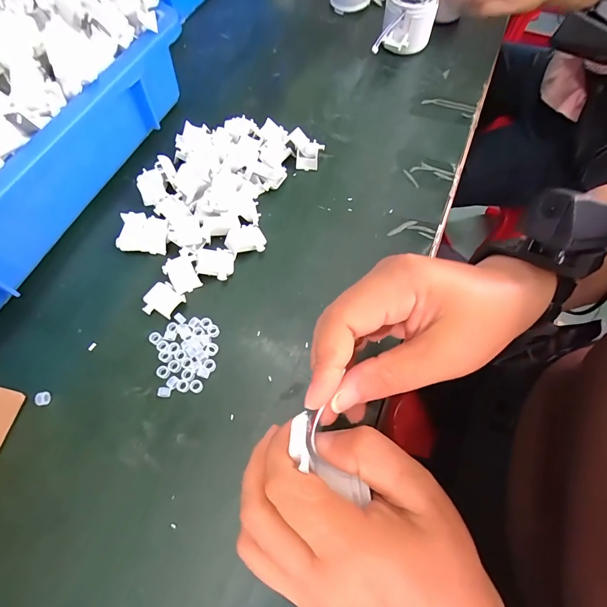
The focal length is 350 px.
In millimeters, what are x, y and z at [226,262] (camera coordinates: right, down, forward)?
(-66, -35, 301)

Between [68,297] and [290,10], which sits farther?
[290,10]

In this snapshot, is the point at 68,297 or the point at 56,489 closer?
the point at 56,489

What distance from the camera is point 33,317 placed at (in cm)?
28.7

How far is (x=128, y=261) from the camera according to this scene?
0.30m

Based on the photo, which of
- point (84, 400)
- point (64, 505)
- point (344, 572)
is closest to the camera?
point (344, 572)

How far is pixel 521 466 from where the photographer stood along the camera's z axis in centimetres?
30.9

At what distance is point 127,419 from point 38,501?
71 mm

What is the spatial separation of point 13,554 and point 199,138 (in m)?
0.35

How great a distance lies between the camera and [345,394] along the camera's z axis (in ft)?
0.57

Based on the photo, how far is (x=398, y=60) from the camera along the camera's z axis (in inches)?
17.29

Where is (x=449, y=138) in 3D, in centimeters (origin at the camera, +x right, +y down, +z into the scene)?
(15.4, -17.4, 37.0)

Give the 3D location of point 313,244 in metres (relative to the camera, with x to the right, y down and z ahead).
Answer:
(0.008, -0.052, 0.314)

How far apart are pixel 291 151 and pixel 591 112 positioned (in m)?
0.56

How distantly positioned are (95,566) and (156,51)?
15.92 inches

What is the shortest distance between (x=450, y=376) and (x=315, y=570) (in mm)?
106

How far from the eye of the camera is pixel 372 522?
15.4 centimetres

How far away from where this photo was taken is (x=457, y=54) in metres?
0.43

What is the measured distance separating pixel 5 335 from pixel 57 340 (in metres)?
0.04

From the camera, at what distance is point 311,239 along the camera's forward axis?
0.32 meters

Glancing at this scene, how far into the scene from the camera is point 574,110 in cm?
58.9

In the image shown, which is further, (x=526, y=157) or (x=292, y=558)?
(x=526, y=157)

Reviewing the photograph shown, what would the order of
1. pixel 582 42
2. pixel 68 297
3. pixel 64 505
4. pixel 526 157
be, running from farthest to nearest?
pixel 526 157 → pixel 582 42 → pixel 68 297 → pixel 64 505
